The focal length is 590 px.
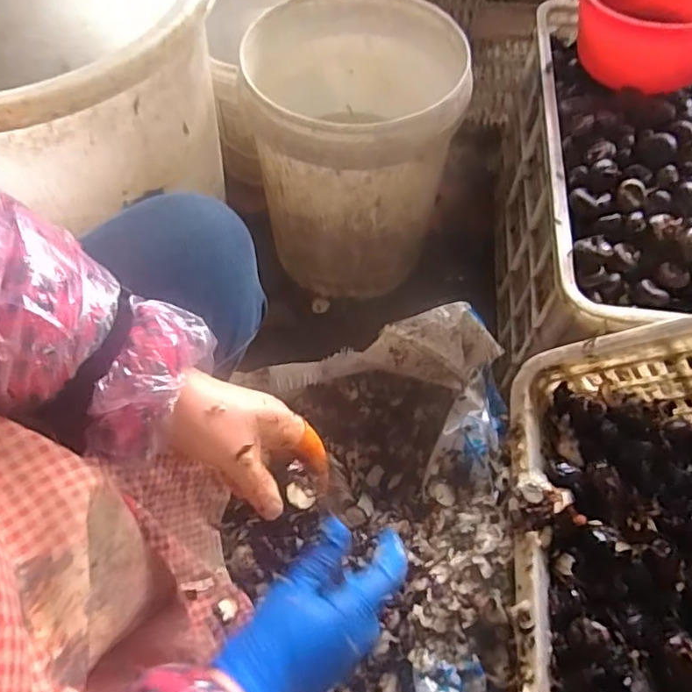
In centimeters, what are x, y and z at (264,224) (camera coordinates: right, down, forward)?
(-15.6, -23.0, 112.6)

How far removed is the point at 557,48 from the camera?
88.5 centimetres

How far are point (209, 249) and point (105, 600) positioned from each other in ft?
0.936

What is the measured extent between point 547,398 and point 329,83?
2.114 ft

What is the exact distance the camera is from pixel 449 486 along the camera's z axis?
0.703 m

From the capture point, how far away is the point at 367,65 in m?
0.936

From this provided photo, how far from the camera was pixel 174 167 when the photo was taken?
723mm

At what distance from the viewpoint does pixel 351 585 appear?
39.6cm

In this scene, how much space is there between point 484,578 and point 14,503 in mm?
464

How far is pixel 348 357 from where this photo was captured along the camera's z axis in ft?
2.497

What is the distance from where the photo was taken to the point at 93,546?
1.115ft

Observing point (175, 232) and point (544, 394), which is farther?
point (544, 394)

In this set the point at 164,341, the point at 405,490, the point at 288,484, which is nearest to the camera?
the point at 164,341

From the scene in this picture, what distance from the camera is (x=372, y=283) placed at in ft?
3.194

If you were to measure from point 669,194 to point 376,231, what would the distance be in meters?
0.368

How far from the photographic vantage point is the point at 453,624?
0.589 metres

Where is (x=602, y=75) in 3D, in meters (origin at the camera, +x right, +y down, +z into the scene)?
(0.339, -0.357, 0.802)

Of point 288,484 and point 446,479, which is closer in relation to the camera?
point 288,484

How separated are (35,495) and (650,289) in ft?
2.101

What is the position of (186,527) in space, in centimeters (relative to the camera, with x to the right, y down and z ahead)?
(-15.9, 18.1, 57.5)

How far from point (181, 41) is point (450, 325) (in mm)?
429

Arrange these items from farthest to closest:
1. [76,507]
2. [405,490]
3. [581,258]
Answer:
1. [405,490]
2. [581,258]
3. [76,507]

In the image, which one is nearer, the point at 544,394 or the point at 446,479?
the point at 544,394
